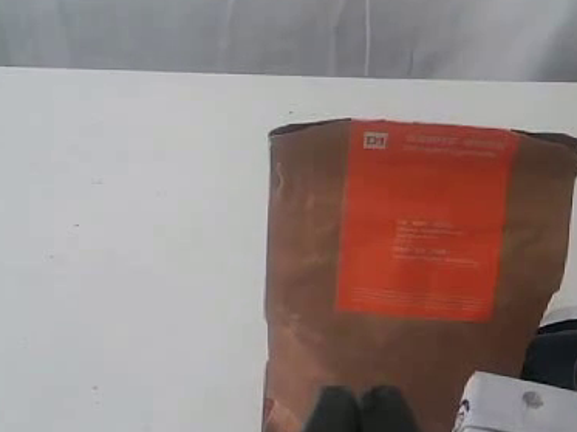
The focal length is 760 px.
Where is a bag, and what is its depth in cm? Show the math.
Position in the image: (418, 236)
Edges: (267, 286), (550, 297)
Apparent size = √((550 − 267)² + (297 − 286)²) = 283 px
Physical size ≈ 11.8 cm
Distance = focal length × physical size / apparent size = 760 × 11.8 / 283 = 31.7 cm
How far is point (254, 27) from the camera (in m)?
0.770
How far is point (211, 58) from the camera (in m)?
0.788
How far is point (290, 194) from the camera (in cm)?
30.1
